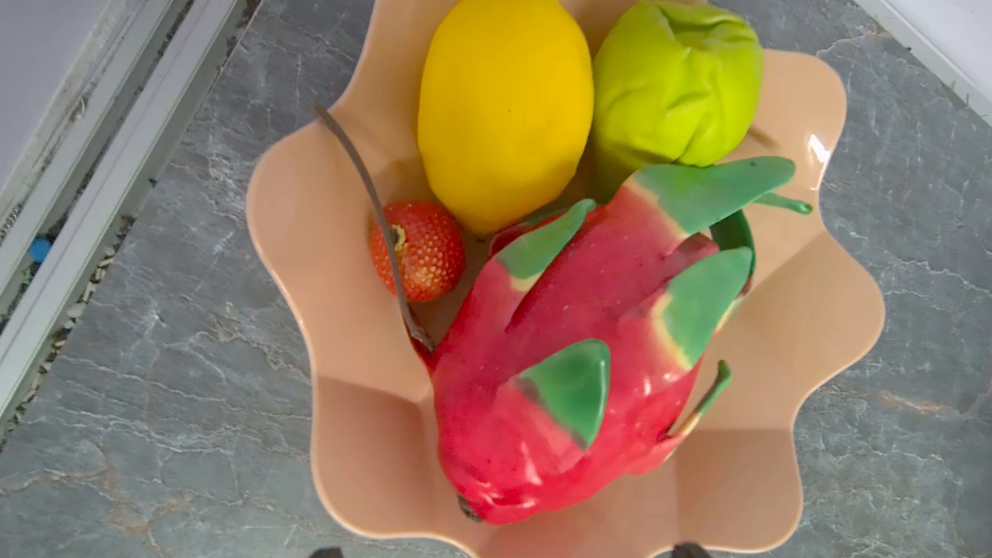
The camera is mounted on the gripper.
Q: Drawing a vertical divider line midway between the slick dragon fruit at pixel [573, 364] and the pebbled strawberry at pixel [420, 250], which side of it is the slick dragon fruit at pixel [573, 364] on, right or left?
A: right
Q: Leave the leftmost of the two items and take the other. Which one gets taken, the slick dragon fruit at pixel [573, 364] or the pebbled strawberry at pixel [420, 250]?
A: the slick dragon fruit
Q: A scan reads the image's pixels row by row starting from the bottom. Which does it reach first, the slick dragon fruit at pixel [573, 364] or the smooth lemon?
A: the slick dragon fruit
